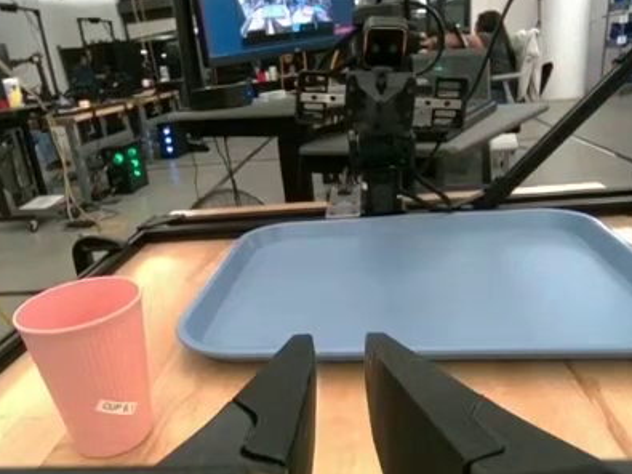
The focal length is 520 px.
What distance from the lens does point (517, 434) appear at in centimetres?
6.4

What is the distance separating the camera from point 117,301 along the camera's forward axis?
1.217ft

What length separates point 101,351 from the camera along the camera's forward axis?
0.32 meters

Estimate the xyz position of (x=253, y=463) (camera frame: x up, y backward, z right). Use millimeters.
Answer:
(-26, -57, -7)

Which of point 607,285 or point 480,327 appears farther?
point 607,285

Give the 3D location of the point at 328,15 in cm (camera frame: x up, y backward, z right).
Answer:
(65.2, -156.1, 3.5)

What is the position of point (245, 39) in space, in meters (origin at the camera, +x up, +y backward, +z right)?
(0.504, -1.337, -0.182)

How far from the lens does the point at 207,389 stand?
41.9 cm

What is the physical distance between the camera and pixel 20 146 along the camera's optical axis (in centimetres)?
436.7

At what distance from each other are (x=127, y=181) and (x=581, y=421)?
15.888 feet

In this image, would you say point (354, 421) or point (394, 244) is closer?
point (354, 421)

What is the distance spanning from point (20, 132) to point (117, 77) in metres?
0.96

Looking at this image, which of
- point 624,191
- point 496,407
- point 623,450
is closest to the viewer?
point 496,407

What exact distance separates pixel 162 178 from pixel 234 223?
15.222ft

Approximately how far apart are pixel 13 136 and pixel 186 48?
387.4 centimetres

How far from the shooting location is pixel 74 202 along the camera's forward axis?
169.97 inches

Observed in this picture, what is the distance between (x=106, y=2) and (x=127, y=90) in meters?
1.18

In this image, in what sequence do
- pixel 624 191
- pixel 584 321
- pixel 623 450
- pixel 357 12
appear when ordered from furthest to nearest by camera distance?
1. pixel 624 191
2. pixel 357 12
3. pixel 584 321
4. pixel 623 450

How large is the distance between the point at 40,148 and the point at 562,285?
4.91 metres

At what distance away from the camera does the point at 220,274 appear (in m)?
0.59

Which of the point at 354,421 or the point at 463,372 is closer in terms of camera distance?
the point at 354,421

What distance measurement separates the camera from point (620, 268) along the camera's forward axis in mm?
548

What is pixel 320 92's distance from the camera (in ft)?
1.89
